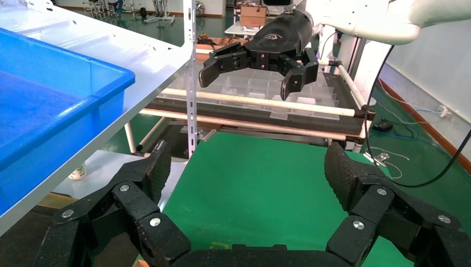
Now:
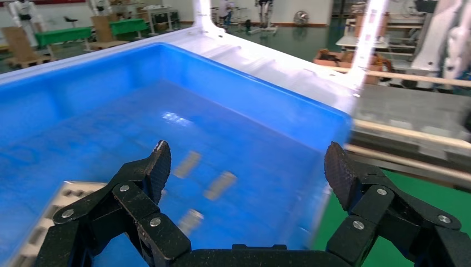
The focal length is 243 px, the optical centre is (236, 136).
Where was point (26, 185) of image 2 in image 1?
out of view
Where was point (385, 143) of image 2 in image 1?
[245, 113]
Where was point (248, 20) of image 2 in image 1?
[143, 9]
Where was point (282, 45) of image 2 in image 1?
[180, 34]
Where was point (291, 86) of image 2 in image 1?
[122, 59]
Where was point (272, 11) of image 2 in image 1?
[167, 0]
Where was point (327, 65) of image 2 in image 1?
[204, 49]
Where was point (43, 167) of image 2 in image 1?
out of view
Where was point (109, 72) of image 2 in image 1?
out of view
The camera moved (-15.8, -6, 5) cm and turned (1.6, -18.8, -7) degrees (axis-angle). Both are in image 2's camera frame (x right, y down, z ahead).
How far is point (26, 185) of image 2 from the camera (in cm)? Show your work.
In image 1: out of view, so can't triangulate
Depth ~ 27.4 cm
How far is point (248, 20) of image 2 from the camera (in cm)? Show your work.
In image 1: (143, 9)
Lens distortion: small
Without the rotation = (143, 9) rotated by (-1.6, 18.8, 7) degrees = (242, 19)
Parallax in x = 242 - 248 = -6 px, too small to triangulate
Depth ~ 503.2 cm
